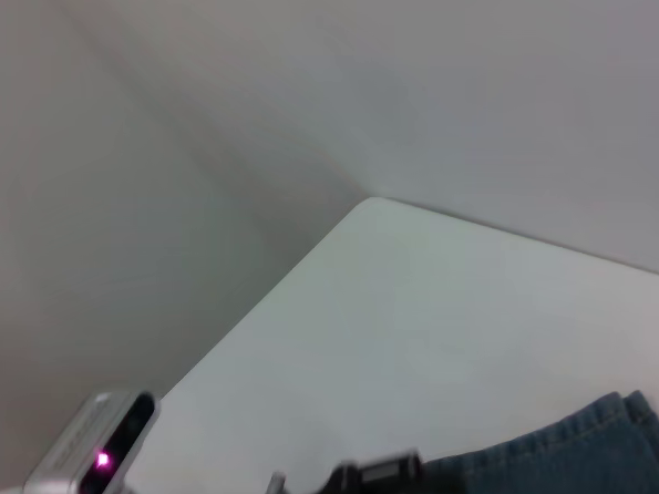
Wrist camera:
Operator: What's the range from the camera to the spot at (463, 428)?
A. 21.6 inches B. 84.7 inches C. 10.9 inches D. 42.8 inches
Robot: A.
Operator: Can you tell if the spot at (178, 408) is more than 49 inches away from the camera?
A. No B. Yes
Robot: A.
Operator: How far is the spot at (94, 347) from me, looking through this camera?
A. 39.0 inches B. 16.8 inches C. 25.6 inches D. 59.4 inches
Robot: D.
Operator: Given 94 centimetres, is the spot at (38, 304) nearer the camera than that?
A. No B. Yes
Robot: A.
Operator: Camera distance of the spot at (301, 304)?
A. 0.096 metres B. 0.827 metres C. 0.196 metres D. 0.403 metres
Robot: B.
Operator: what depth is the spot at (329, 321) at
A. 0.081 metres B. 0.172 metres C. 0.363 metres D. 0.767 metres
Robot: D.
